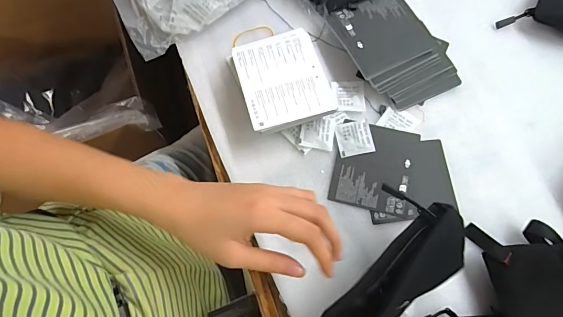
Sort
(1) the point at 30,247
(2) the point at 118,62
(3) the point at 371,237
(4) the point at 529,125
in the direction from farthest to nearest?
(2) the point at 118,62
(4) the point at 529,125
(3) the point at 371,237
(1) the point at 30,247

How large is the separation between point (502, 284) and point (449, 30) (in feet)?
1.043

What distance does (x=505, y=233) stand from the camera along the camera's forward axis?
39.7 centimetres

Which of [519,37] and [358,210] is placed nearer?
[358,210]

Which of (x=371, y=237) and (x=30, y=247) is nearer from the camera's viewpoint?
(x=30, y=247)

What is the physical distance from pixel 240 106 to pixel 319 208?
0.199 meters

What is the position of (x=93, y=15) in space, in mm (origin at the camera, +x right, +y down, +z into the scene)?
(-502, -382, 968)

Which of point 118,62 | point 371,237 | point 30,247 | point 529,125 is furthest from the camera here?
point 118,62

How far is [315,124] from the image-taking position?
422mm

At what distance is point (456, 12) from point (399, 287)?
377 millimetres

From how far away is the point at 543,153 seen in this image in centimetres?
43.1

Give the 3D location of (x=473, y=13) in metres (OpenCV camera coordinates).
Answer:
(0.259, -0.196, 0.489)

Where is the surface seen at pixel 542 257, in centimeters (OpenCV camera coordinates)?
(24.5, 9.3, 34.0)

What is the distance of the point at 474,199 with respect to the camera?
1.352 feet

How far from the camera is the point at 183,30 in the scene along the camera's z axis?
454mm

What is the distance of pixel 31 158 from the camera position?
30.8cm

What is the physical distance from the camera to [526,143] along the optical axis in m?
0.435

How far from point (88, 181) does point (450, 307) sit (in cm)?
36.7

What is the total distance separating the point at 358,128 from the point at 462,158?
129 mm

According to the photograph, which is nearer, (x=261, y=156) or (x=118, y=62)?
(x=261, y=156)

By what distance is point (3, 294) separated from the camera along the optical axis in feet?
0.683

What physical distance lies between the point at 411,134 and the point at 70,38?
3.223 ft

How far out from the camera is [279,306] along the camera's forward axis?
1.242ft
